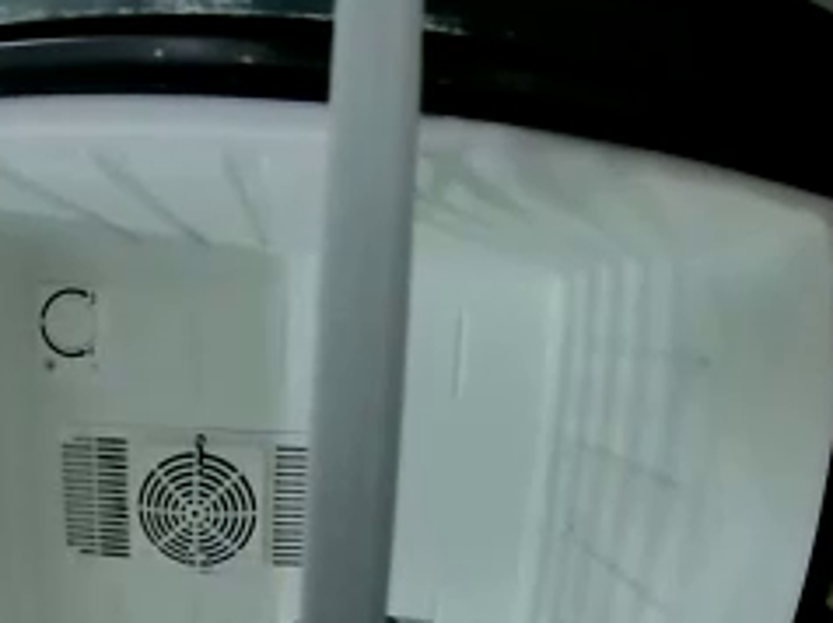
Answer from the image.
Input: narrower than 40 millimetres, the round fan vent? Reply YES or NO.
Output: NO
